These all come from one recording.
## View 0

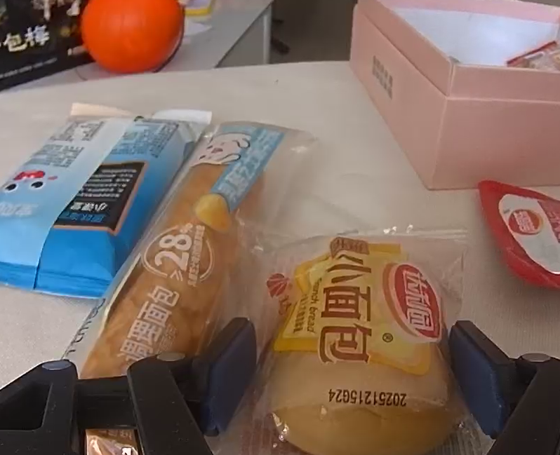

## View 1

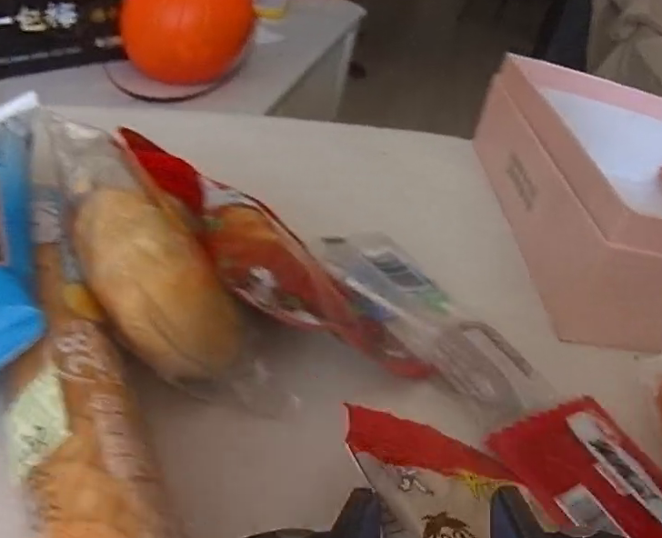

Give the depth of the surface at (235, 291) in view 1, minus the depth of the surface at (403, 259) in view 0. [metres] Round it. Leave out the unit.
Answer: 0.05
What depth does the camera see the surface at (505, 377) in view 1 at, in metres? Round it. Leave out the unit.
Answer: 0.23
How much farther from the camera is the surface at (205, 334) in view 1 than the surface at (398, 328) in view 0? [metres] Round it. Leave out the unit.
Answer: 0.05
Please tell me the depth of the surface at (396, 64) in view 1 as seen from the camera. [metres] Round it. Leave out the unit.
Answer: 2.31
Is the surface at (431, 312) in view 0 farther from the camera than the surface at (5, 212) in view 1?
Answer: No.
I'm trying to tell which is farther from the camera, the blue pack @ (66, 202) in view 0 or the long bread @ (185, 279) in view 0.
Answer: blue pack
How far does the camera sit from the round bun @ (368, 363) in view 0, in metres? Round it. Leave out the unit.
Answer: 0.12
